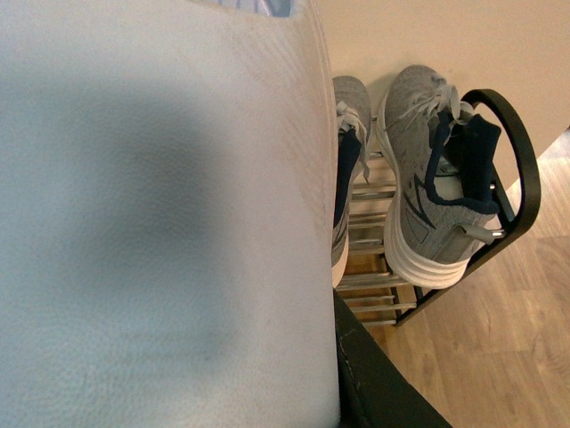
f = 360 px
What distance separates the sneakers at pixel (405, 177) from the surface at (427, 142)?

About 0.036 m, straight-line.

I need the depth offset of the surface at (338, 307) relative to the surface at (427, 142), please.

-0.224 m, approximately.

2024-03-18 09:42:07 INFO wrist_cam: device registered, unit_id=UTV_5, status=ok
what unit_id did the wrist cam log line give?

It's UTV_5

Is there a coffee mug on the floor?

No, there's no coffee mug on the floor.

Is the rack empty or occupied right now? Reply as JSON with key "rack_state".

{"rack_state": "occupied"}

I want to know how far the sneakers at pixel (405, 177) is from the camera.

The sneakers at pixel (405, 177) sit about 0.307 m away.

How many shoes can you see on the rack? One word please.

Two

